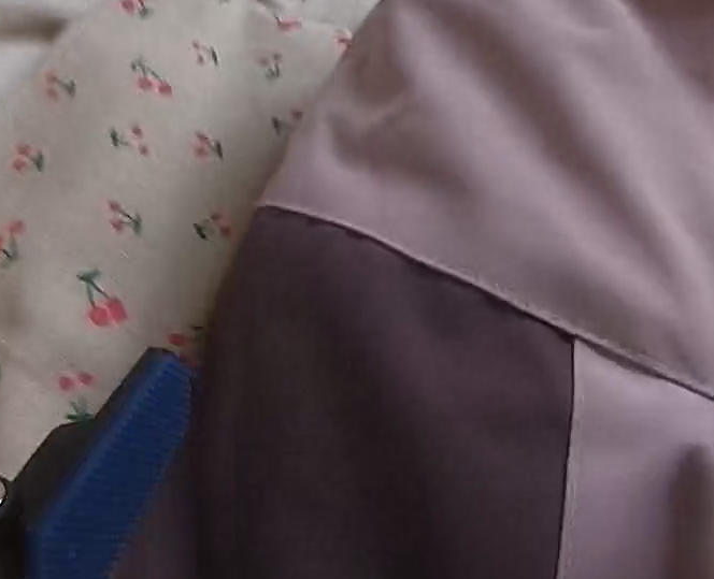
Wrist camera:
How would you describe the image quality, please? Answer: Dim and slightly blurry
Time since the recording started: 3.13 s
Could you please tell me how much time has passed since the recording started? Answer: 3.13 s have passed since the recording started.
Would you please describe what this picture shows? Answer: A mauve and dark purple piece of fabric with seams lies over pale cloth printed with small red cherries, with a ridged blue and black gripper part at the lower left.
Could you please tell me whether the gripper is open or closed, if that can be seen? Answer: Can't tell from this view
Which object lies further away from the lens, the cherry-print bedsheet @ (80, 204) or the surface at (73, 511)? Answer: the cherry-print bedsheet @ (80, 204)
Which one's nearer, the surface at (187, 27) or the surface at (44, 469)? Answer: the surface at (44, 469)
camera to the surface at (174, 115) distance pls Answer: 8.9 inches
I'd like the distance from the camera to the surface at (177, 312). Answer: 7.7 inches
